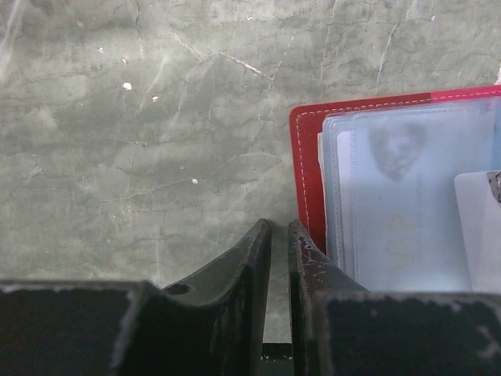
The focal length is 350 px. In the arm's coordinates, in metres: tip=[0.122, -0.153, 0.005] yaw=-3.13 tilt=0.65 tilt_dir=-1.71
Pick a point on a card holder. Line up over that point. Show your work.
Card holder: pixel (399, 151)
Where the gripper would land: (278, 223)
Gap right in the picture ≈ 0.047 m
Gap up in the picture ≈ 0.033 m
Picture right, in the arm's axes = (cos(yaw), sin(yaw)) = (cos(-3.13), sin(-3.13)) = (-1.000, -0.012)
Picture up, in the arm's axes = (-sin(yaw), cos(yaw)) = (0.012, -1.000)
Move = gap right × picture right + gap up × picture up = 0.047 × (-1.000, -0.012) + 0.033 × (0.012, -1.000) = (-0.047, -0.034) m
New position = tip + move = (0.122, -0.153) + (-0.047, -0.034) = (0.075, -0.187) m
Length of the move = √((-0.047)² + (-0.034)²) = 0.058 m
Lined up before moving (within 0.02 m)? 0.058 ≥ 0.02, so no
